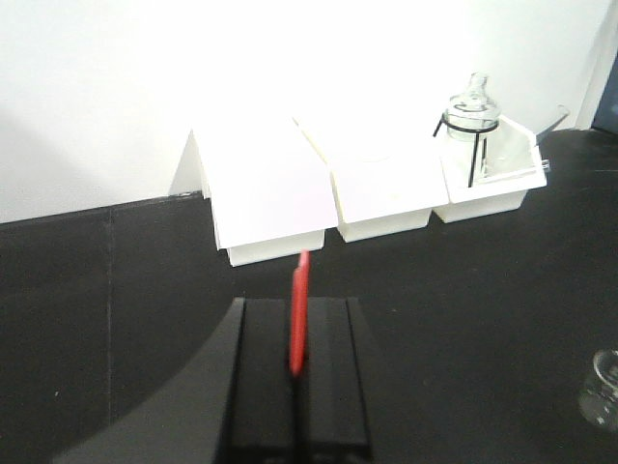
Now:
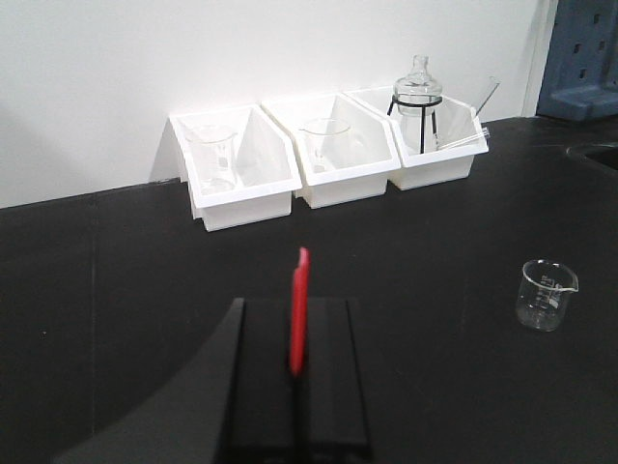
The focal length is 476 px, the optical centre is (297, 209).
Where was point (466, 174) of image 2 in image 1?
[518, 205]
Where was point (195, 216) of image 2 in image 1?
[219, 246]
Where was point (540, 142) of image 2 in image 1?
[597, 165]
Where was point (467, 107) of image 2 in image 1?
[526, 134]
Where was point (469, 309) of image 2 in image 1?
[526, 397]
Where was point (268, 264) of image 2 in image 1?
hidden
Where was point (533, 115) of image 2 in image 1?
[588, 128]
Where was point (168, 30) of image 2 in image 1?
[195, 34]
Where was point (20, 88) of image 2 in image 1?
[30, 96]
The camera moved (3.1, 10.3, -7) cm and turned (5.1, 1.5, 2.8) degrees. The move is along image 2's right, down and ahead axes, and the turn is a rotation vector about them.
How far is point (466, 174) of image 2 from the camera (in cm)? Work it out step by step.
Match in image 1: (518, 205)
Lens distortion: small
Without the rotation = (518, 205) rotated by (-5.1, -1.5, -2.8) degrees = (504, 237)
Shift in y = 237 - 174 = 63 px
Pixels from centre = 237 - 209 = 28 px
Depth = (focal length * move down - pixels from centre * move ahead) / shift = (476 * 10.3 - 28 * (-7)) / 63 = (4902.8 - (-196)) / 63 = 5098.8 / 63 = 80.9 cm
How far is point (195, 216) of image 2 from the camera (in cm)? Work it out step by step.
Match in image 1: (219, 246)
Lens distortion: small
Without the rotation = (219, 246) rotated by (-5.1, -1.5, -2.8) degrees = (208, 293)
Shift in y = 293 - 216 = 77 px
Pixels from centre = 293 - 209 = 84 px
Depth = (focal length * move down - pixels from centre * move ahead) / shift = (476 * 10.3 - 84 * (-7)) / 77 = (4902.8 - (-588)) / 77 = 5490.8 / 77 = 71.3 cm
